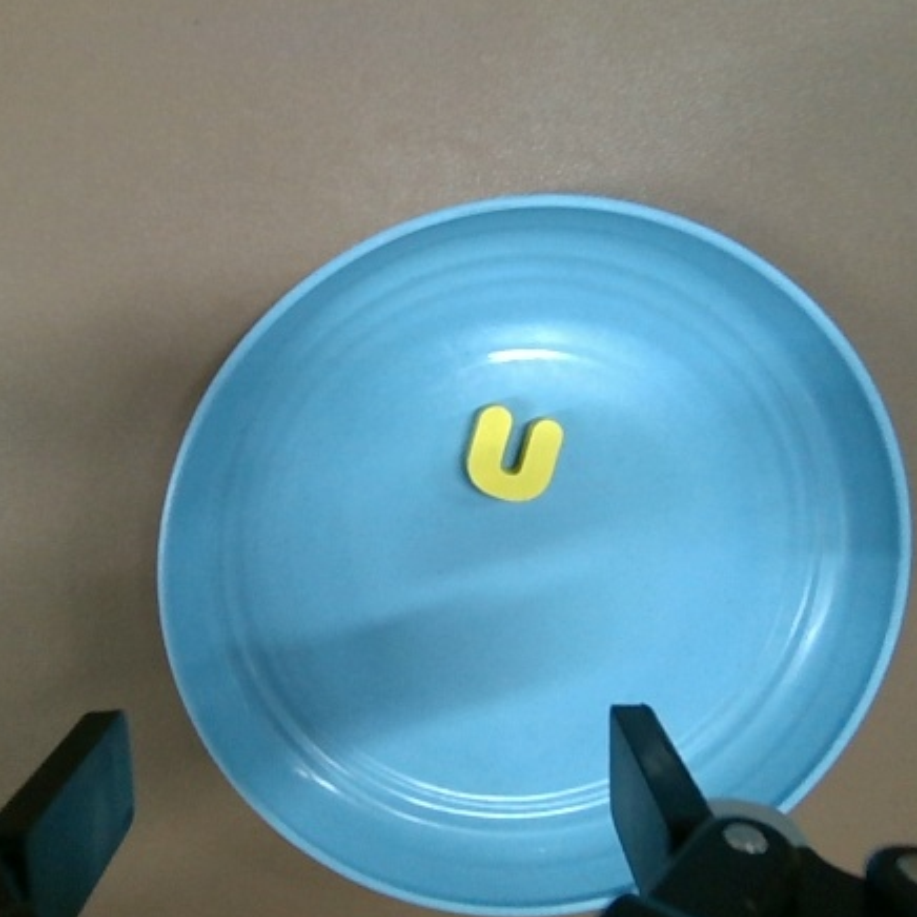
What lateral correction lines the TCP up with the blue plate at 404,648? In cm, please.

0.6 cm to the right

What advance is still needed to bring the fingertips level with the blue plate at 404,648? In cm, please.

6.8 cm

